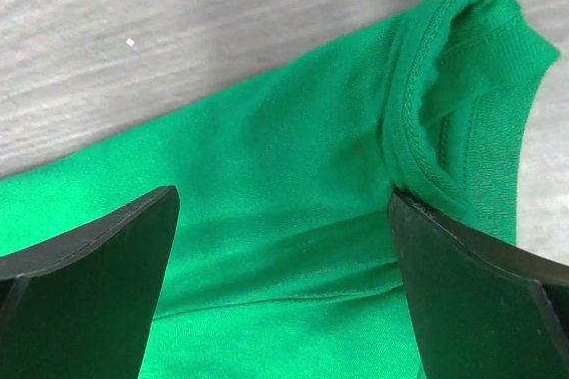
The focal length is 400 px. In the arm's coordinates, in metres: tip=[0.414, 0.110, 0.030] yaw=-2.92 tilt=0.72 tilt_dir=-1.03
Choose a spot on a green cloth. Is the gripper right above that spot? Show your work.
Green cloth: at (281, 302)
Where the gripper would land: (291, 192)
Offset right in the picture ≈ -0.005 m
Offset up in the picture ≈ -0.053 m
Picture right, in the arm's axes = (cos(yaw), sin(yaw)) = (cos(-2.92), sin(-2.92)) = (-0.976, -0.220)
Picture up, in the arm's axes = (-sin(yaw), cos(yaw)) = (0.220, -0.976)
Move = offset right × picture right + offset up × picture up = -0.005 × (-0.976, -0.220) + (-0.053) × (0.220, -0.976) = (-0.007, 0.053) m
New position = tip + move = (0.414, 0.110) + (-0.007, 0.053) = (0.407, 0.163) m
Distance to move = √((-0.007)² + 0.053²) = 0.053 m
Lined up (within 0.02 m)? 0.053 ≥ 0.02, so no
